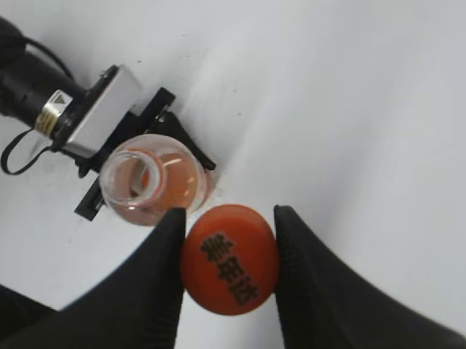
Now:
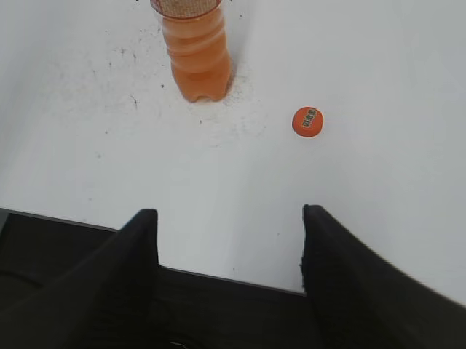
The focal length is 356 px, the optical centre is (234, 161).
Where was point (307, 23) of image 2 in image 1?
[299, 145]
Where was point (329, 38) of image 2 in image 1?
[313, 170]
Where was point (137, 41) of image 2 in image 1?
hidden
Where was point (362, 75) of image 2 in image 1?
[327, 223]
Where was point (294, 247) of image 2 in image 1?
out of view
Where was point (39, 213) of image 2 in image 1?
[19, 286]
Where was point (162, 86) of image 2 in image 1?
hidden
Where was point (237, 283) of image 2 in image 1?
out of view
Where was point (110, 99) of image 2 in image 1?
hidden
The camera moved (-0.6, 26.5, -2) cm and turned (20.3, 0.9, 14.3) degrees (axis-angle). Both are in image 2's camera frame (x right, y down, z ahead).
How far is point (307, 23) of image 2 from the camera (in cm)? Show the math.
In image 1: (299, 145)
Lens distortion: small
Corrected for the turn = (299, 145) rotated by (-20.3, -0.9, -14.3) degrees = (306, 257)
Disparity in y = 257 - 23 = 234 px
Pixels from centre = 257 - 161 = 96 px
Depth = (focal length * move down - pixels from centre * move ahead) / disparity = (356 * 26.5 - 96 * (-2)) / 234 = (9434 - (-192)) / 234 = 9626 / 234 = 41.1 cm
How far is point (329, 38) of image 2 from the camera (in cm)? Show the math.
In image 1: (313, 170)
Lens distortion: small
Corrected for the turn = (313, 170) rotated by (-20.3, -0.9, -14.3) degrees = (328, 280)
Disparity in y = 280 - 38 = 242 px
Pixels from centre = 280 - 161 = 119 px
Depth = (focal length * move down - pixels from centre * move ahead) / disparity = (356 * 26.5 - 119 * (-2)) / 242 = (9434 - (-238)) / 242 = 9672 / 242 = 40.0 cm
